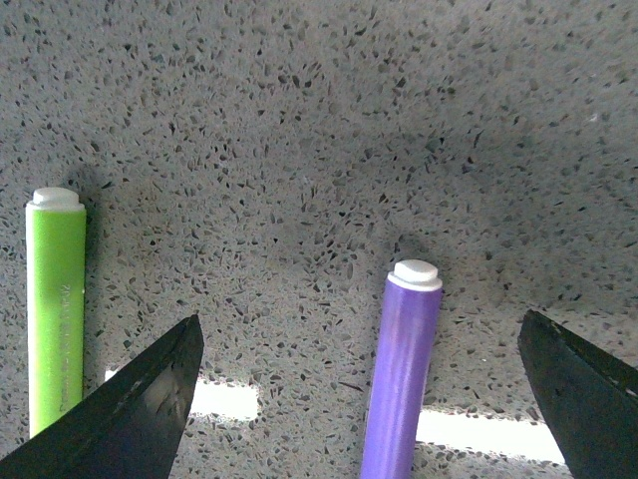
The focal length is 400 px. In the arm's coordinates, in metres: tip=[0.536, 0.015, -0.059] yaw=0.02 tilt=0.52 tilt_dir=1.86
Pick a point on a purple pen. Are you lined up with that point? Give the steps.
Purple pen: pixel (402, 380)
Going straight down, the gripper lands at: (357, 314)
Gap right in the picture ≈ 0.013 m
Gap up in the picture ≈ -0.017 m
Picture right, in the arm's axes = (cos(yaw), sin(yaw)) = (cos(0.02), sin(0.02)) = (1.000, 0.020)
Picture up, in the arm's axes = (-sin(yaw), cos(yaw)) = (-0.020, 1.000)
Move = gap right * picture right + gap up * picture up = 0.013 * (1.000, 0.020) + (-0.017) * (-0.020, 1.000) = (0.013, -0.017) m
New position = tip + move = (0.536, 0.015) + (0.013, -0.017) = (0.549, -0.002) m
Distance to move = sqrt(0.013^2 + (-0.017)^2) = 0.021 m
Lined up (within 0.02 m)? 0.021 >= 0.02, so no
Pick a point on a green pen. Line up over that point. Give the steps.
Green pen: pixel (55, 319)
Going straight down, the gripper lands at: (357, 314)
Gap right in the picture ≈ -0.096 m
Gap up in the picture ≈ -0.005 m
Picture right, in the arm's axes = (cos(yaw), sin(yaw)) = (cos(0.02), sin(0.02)) = (1.000, 0.020)
Picture up, in the arm's axes = (-sin(yaw), cos(yaw)) = (-0.020, 1.000)
Move = gap right * picture right + gap up * picture up = -0.096 * (1.000, 0.020) + (-0.005) * (-0.020, 1.000) = (-0.096, -0.007) m
New position = tip + move = (0.536, 0.015) + (-0.096, -0.007) = (0.440, 0.008) m
Distance to move = sqrt((-0.096)^2 + (-0.007)^2) = 0.096 m
Lined up to begin with (within 0.02 m)? 0.096 >= 0.02, so no
